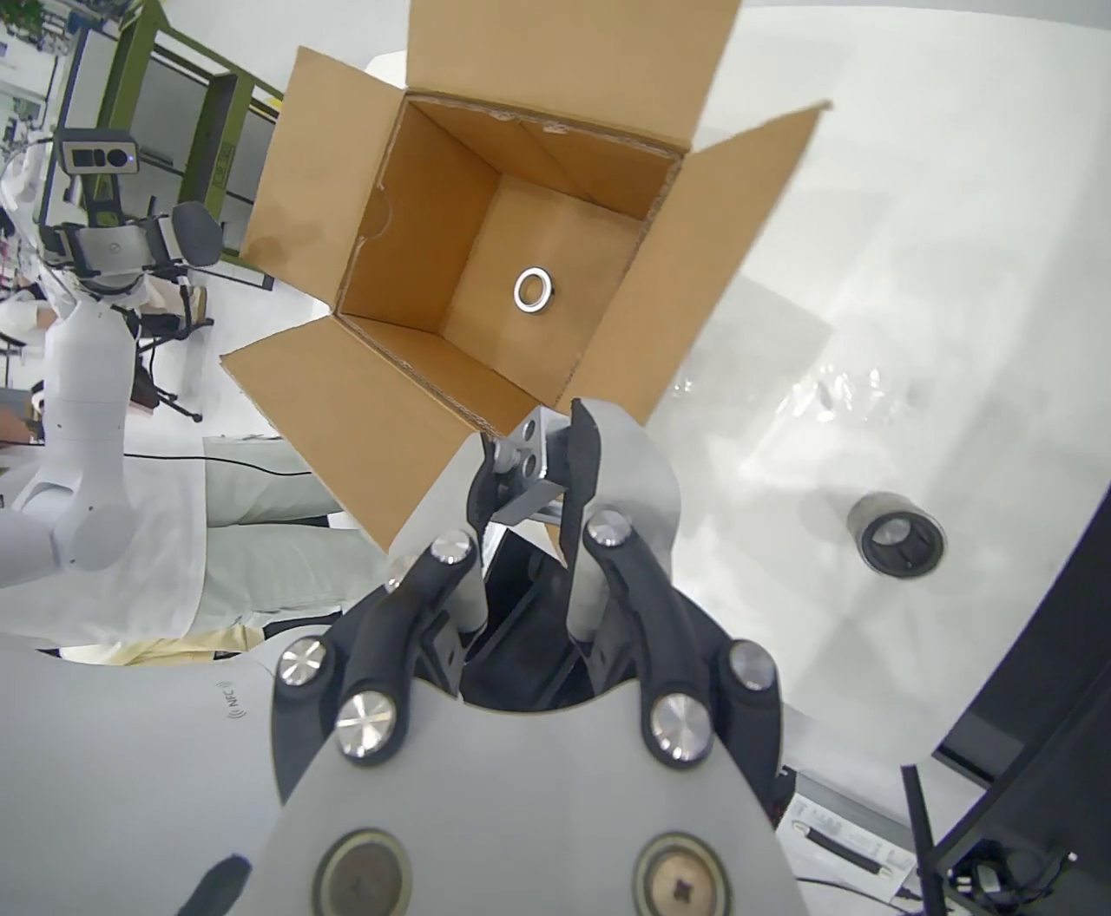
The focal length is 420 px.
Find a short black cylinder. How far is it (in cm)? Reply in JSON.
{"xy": [897, 542], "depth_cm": 28.0}
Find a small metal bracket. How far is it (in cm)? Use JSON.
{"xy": [529, 437], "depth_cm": 12.3}
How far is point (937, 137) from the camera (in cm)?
29.0
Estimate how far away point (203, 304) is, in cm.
245.3
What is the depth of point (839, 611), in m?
0.342
